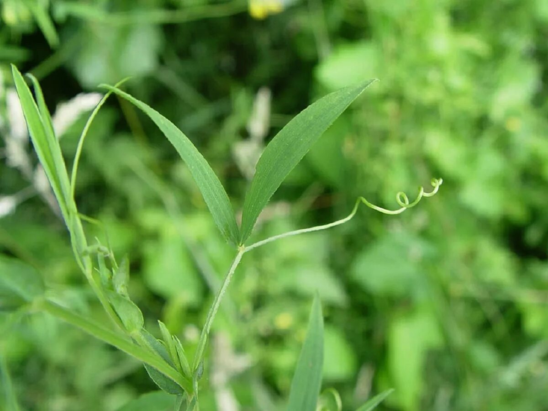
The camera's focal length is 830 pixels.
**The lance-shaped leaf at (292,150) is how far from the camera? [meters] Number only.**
0.118

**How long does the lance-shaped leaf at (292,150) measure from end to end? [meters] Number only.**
0.029

